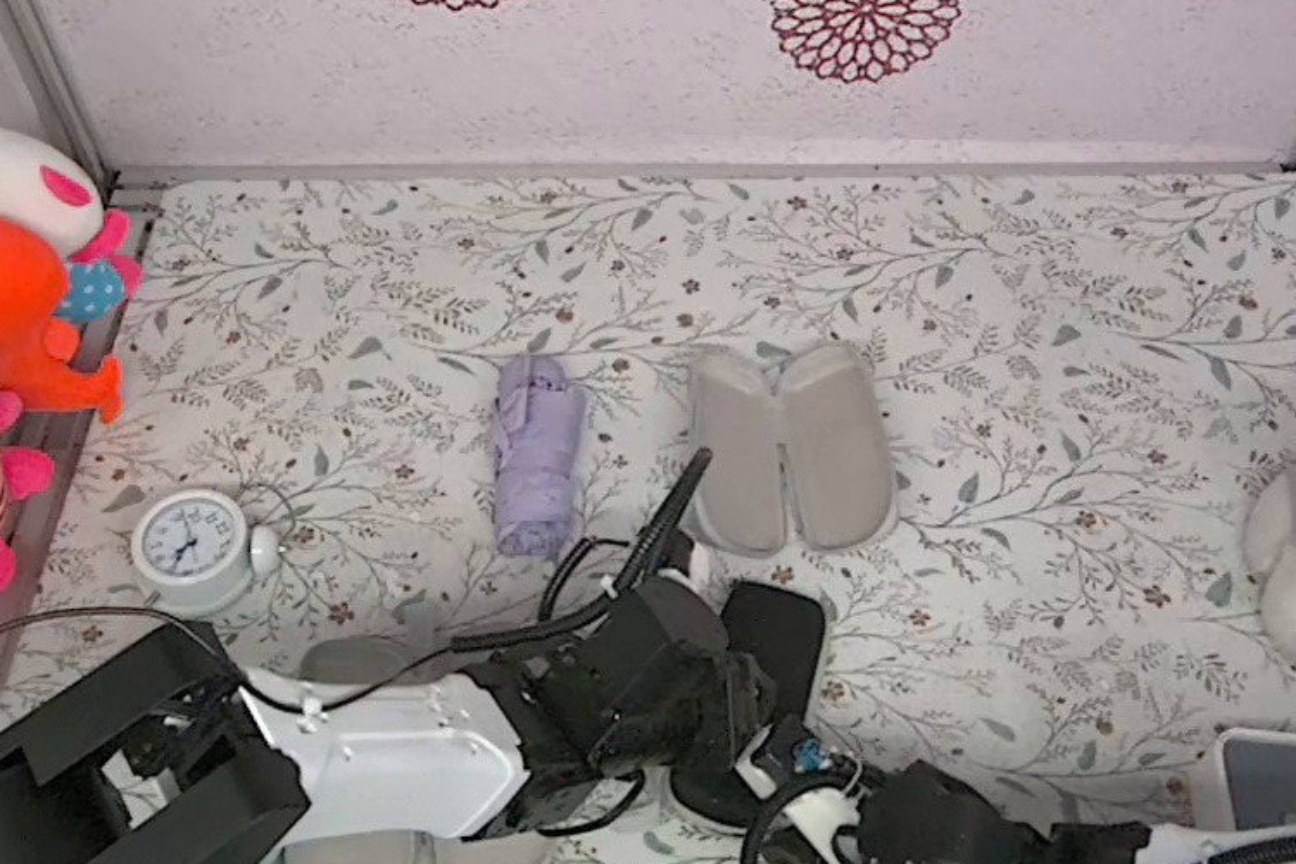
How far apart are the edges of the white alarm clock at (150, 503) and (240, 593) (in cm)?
10.1
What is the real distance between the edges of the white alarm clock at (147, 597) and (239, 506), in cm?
8.8
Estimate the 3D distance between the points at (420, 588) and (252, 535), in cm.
13.0
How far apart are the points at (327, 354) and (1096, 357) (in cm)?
66.6
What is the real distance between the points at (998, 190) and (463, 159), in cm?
52.4
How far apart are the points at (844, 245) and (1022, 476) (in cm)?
27.2
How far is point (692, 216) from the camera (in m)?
1.22
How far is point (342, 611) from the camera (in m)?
0.96
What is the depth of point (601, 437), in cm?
105.2
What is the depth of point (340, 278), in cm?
116.6
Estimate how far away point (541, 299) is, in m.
1.15
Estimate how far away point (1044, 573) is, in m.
0.98
